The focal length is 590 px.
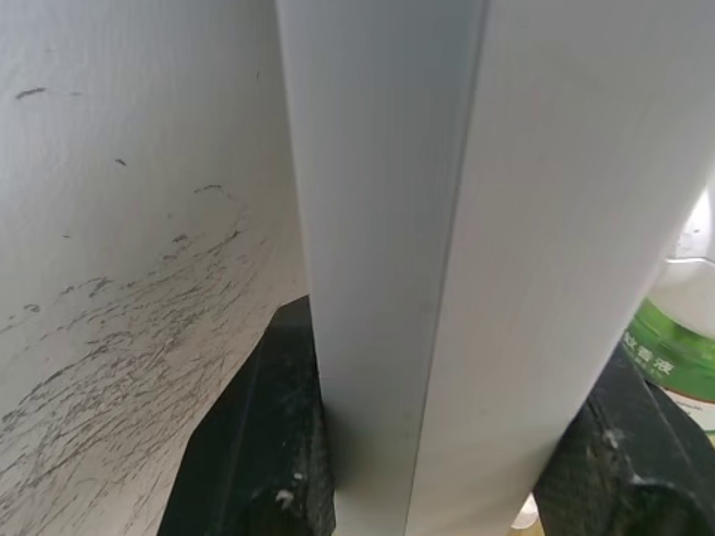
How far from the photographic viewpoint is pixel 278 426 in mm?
62

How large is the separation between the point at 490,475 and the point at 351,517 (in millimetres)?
23

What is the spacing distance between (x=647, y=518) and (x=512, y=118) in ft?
0.14

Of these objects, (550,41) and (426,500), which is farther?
(426,500)

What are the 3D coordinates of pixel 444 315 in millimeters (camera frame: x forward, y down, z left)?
(53, 4, -8)

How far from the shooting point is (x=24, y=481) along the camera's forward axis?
0.10m

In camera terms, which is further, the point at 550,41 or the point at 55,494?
the point at 55,494

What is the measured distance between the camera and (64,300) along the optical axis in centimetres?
9.0

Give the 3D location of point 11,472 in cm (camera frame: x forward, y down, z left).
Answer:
(9.8, 3.3, 5.6)

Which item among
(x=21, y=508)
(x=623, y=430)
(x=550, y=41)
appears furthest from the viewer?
(x=21, y=508)

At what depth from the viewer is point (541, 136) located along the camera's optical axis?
0.145 ft

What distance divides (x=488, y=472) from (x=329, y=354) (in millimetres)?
25

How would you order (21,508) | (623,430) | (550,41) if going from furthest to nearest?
(21,508) > (623,430) > (550,41)

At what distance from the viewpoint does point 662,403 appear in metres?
0.06

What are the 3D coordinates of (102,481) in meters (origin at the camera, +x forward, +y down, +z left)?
(0.120, 0.043, 0.051)

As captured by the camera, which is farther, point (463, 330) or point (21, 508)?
point (21, 508)

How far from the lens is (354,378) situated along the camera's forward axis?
2.42 inches

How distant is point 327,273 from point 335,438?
0.079ft

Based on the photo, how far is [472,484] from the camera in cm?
7.2

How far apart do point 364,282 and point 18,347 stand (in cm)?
6.0

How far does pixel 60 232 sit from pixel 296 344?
1.52 inches

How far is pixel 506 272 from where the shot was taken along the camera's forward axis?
0.05 metres

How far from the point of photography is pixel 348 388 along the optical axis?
0.06m
